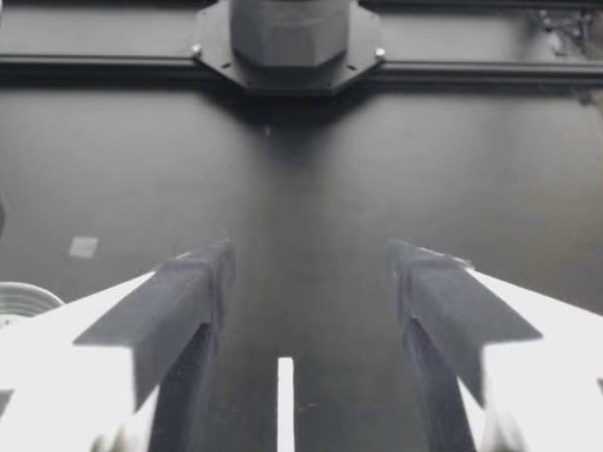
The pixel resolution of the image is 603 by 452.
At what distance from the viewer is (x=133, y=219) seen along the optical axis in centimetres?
52.5

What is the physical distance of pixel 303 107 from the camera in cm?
62.4

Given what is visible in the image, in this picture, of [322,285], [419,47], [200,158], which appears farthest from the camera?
[419,47]

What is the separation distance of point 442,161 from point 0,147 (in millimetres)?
388

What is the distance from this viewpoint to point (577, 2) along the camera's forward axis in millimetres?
779

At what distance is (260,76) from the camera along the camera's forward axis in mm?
624

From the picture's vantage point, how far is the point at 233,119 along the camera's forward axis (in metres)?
0.609

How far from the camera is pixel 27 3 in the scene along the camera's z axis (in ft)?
2.403

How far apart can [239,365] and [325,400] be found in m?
0.062

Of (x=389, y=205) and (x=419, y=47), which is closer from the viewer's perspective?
(x=389, y=205)

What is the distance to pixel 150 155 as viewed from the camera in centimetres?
57.6

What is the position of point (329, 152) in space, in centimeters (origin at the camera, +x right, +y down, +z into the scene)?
(2.5, -6.6, 58.3)

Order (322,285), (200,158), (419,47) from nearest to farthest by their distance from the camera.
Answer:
(322,285) → (200,158) → (419,47)

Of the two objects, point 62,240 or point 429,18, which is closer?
point 62,240

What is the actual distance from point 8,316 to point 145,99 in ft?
0.876

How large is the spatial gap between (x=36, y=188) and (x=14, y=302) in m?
0.132

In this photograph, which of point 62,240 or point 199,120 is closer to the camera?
point 62,240

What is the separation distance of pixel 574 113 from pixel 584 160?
0.229 ft

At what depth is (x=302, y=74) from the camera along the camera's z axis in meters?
0.630

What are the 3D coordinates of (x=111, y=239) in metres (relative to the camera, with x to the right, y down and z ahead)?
(-0.147, 0.010, 0.511)

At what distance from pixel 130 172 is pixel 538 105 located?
15.51 inches

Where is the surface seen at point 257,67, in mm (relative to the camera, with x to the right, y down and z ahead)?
(-42, -154, 634)

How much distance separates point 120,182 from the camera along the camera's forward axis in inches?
21.72
